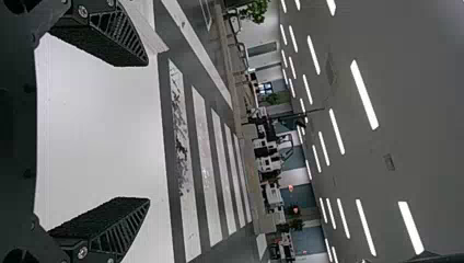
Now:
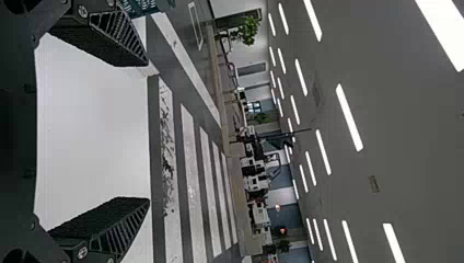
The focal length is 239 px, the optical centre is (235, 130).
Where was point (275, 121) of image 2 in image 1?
[287, 101]
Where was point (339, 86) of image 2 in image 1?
[354, 63]
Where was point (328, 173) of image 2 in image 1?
[342, 153]
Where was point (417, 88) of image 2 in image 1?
[439, 60]
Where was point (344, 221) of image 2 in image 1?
[358, 200]
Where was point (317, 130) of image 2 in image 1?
[331, 110]
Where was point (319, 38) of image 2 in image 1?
[332, 12]
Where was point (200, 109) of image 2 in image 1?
[211, 91]
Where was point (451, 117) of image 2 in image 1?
out of view
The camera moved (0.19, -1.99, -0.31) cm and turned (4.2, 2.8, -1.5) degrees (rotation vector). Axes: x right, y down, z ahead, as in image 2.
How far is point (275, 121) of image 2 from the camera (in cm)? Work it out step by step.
Match in image 1: (287, 101)
Lens distortion: small
Without the rotation = (287, 101) rotated by (-4.2, -2.8, 1.5) degrees = (275, 120)
Disparity in y = 120 - 121 = -1 px, too small to triangulate
Estimated depth ~ 1244.7 cm
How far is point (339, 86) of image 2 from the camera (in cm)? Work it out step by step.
Match in image 1: (354, 63)
Lens distortion: small
Without the rotation = (354, 63) rotated by (-4.2, -2.8, 1.5) degrees = (339, 86)
Disparity in x = 339 - 339 = 0 px, too small to triangulate
Estimated depth ~ 437.7 cm
